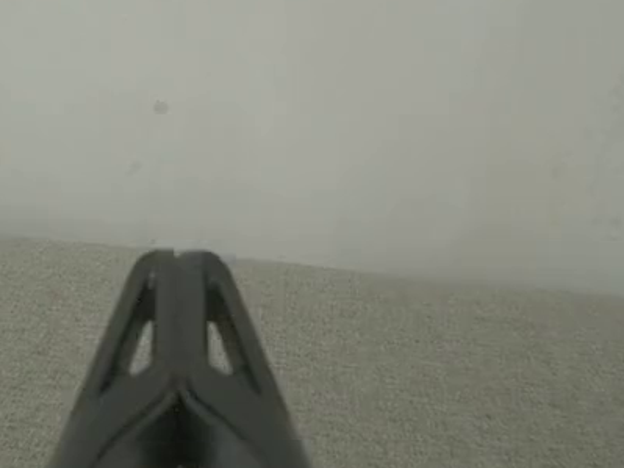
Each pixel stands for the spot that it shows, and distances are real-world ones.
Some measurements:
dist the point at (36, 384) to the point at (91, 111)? 25.2cm
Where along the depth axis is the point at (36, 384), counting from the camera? 31.2cm
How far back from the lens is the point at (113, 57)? 49.4cm
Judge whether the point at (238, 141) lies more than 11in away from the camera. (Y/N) Y
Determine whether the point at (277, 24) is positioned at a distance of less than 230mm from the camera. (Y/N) N
